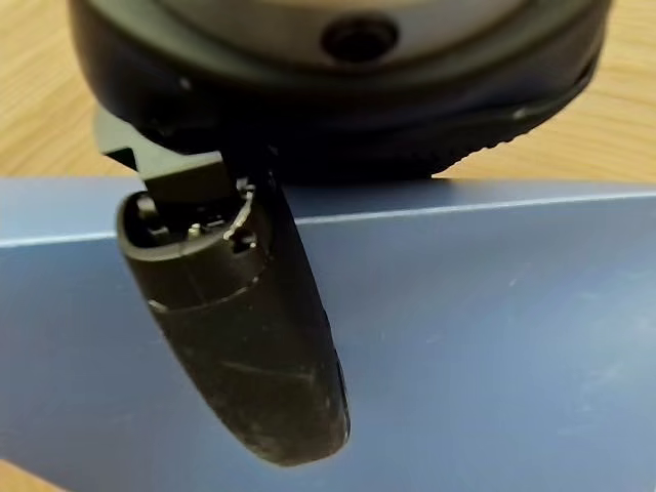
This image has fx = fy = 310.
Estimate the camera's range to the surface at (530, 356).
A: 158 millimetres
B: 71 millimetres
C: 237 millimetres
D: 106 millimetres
D
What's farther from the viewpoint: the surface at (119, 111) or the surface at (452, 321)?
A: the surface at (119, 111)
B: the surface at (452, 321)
B
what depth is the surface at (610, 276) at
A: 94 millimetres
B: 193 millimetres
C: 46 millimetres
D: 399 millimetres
A
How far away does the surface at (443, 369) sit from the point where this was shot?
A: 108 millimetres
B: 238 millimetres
A
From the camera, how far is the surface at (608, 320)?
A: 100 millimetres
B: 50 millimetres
A
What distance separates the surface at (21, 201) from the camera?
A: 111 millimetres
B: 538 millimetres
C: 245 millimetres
A
